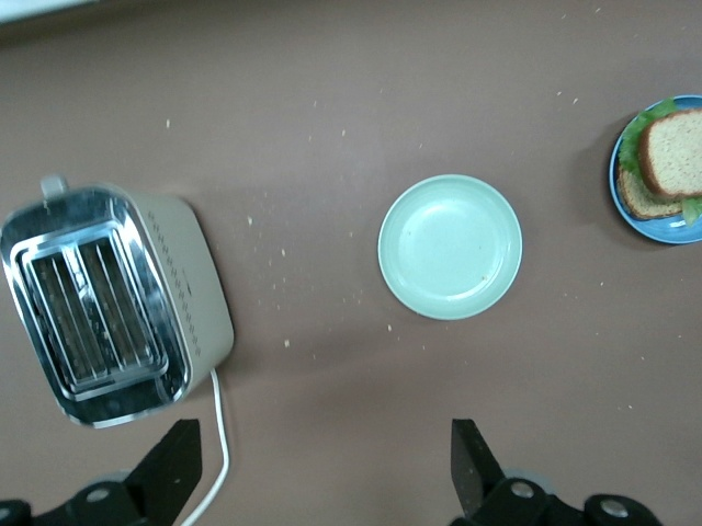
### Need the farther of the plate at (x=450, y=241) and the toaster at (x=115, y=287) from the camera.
The more distant is the plate.

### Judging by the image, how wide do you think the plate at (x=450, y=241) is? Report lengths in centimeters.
About 19.8 cm across.

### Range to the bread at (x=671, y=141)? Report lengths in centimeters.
Looks like 54.2 cm.

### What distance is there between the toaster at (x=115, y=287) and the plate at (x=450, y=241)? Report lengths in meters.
The distance is about 0.421 m.

